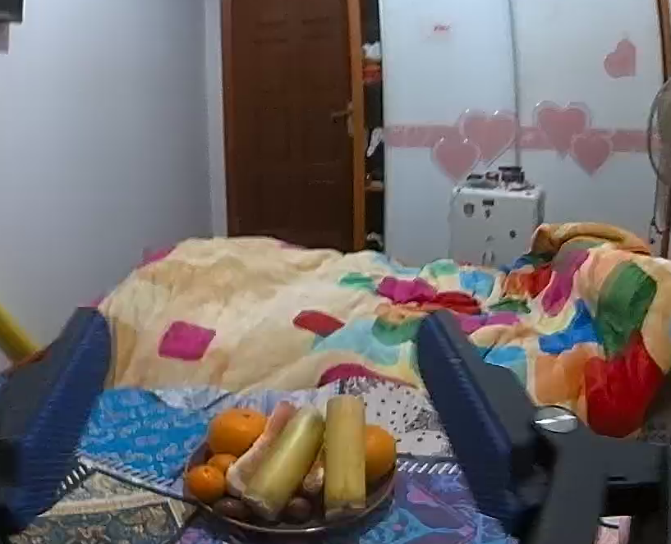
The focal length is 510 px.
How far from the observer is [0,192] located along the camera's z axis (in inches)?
54.48

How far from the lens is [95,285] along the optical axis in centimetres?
196.8

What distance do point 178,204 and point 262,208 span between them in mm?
545

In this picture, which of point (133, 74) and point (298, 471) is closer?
point (298, 471)

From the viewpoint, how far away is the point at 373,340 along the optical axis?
2.774 feet

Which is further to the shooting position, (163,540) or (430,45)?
(430,45)

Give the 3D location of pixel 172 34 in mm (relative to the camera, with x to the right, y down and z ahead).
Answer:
(-856, -1264, 2410)

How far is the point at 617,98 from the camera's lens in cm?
196.1

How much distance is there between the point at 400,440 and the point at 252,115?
8.789 feet

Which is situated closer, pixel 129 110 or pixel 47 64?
pixel 47 64

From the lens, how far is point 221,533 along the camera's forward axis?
38.5 centimetres

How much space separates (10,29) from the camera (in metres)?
1.296

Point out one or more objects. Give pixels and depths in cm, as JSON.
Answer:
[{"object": "brown plate", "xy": [361, 513], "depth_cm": 37.9}]

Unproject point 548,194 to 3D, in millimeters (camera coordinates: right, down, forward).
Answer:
(965, -312, 2132)

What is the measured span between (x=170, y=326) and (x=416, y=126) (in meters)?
1.662

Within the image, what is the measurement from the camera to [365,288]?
3.747 ft

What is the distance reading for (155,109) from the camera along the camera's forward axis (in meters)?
2.332

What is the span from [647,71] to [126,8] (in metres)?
2.456
